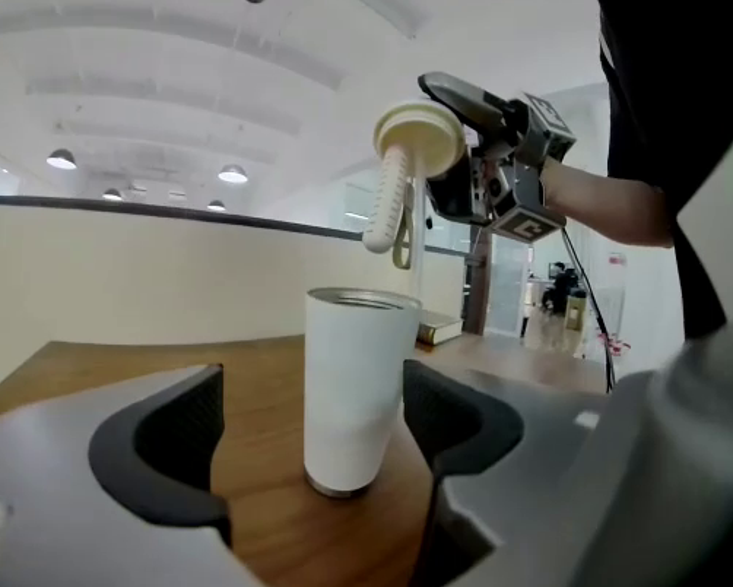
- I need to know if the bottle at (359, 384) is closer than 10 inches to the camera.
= yes
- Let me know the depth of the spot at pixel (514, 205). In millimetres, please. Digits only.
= 167
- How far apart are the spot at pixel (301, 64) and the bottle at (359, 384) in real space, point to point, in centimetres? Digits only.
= 385.1
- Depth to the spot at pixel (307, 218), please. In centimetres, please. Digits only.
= 400.5
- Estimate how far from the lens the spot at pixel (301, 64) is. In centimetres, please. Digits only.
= 202.4
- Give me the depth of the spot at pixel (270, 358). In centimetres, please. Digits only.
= 40.1
